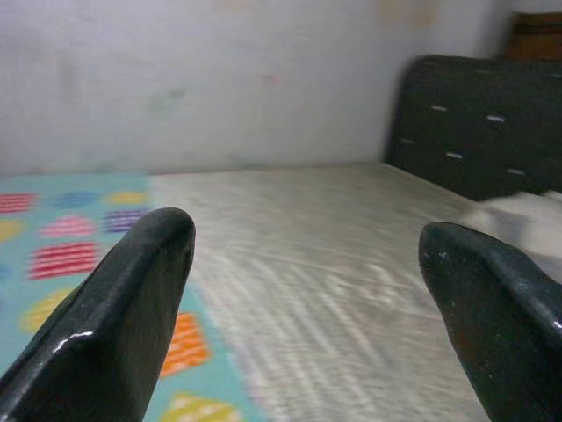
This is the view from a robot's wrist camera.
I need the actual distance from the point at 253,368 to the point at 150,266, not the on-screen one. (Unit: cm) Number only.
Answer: 56.0
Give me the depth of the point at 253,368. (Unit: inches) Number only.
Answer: 22.6
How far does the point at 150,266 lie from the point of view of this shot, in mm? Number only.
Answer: 71
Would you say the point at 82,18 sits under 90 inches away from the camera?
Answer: Yes
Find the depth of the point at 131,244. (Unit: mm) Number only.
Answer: 76
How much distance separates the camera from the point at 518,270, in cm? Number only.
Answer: 7.0
